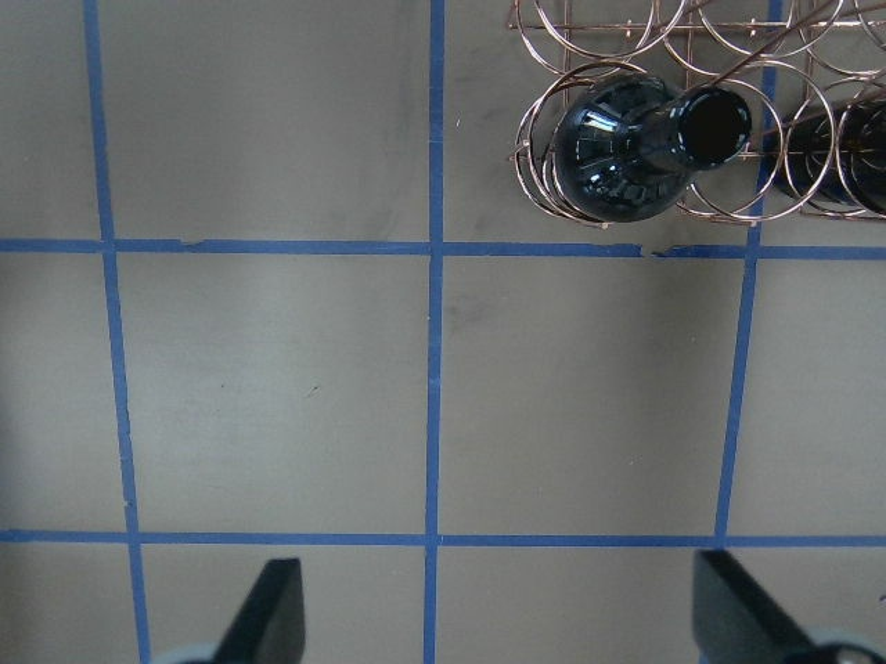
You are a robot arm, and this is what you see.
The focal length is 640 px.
Give the lateral move that would center the gripper on the basket at pixel (595, 28). Use inches. Answer in JSON. Use signs: + is right.
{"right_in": 3.6}
in my own camera frame should I move up or down so I'm pointing straight at the basket at pixel (595, 28)
Answer in JSON.
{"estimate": "up"}
The basket at pixel (595, 28): still ahead of the fingertips after they advance 30 in in the direction they face? Answer in JSON.
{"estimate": false}
